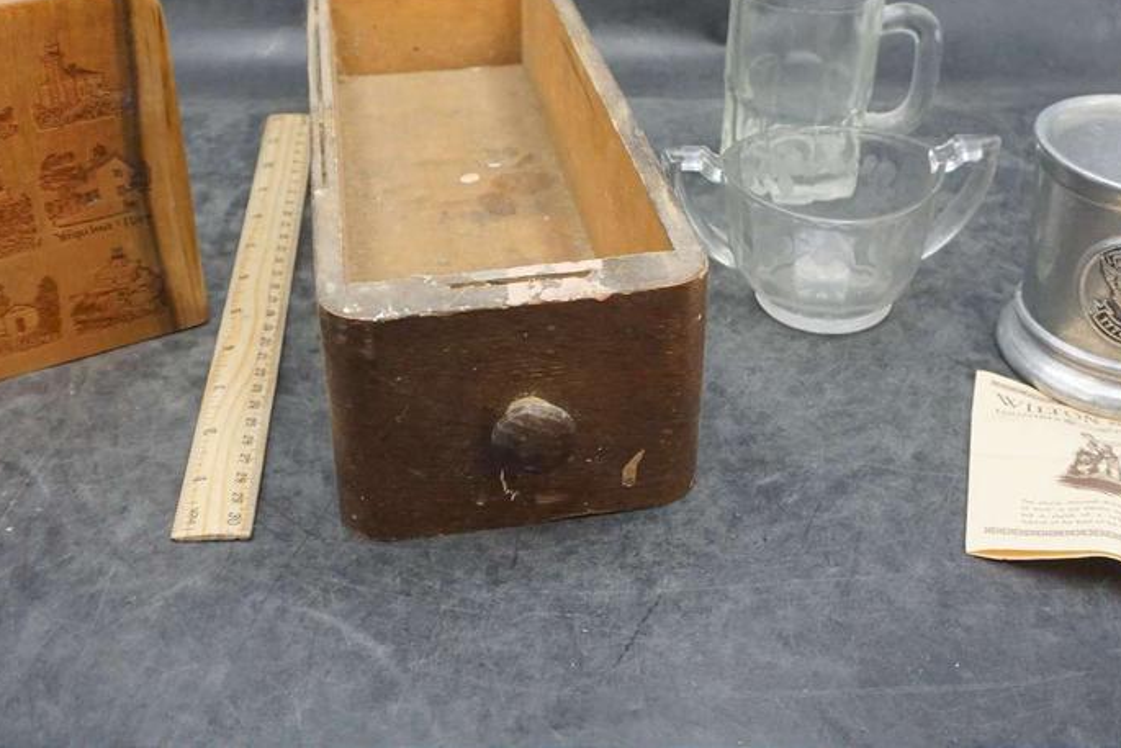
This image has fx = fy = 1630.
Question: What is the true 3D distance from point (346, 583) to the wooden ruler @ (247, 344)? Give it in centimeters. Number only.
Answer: 14.5

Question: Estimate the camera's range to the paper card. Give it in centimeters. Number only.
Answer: 57.9

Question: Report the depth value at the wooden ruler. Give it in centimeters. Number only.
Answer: 65.9

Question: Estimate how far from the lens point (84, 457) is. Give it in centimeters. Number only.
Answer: 60.3

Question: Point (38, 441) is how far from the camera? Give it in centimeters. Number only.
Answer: 61.0

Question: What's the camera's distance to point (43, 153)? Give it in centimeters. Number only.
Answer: 60.6

